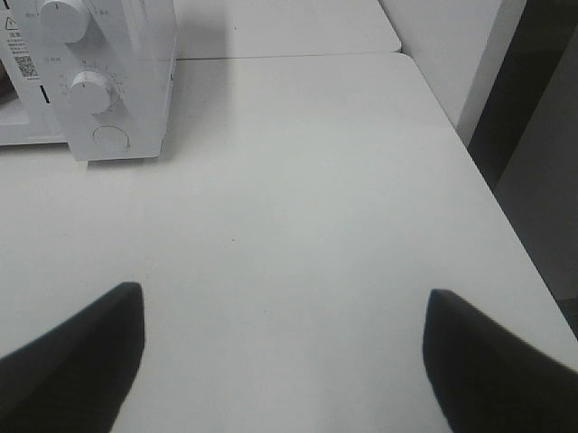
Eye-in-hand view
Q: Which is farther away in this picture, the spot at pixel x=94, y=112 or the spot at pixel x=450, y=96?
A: the spot at pixel x=450, y=96
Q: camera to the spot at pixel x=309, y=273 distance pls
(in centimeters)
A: 41.2 cm
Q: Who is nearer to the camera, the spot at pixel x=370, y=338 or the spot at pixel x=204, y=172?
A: the spot at pixel x=370, y=338
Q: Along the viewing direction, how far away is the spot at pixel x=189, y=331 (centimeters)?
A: 37.3 cm
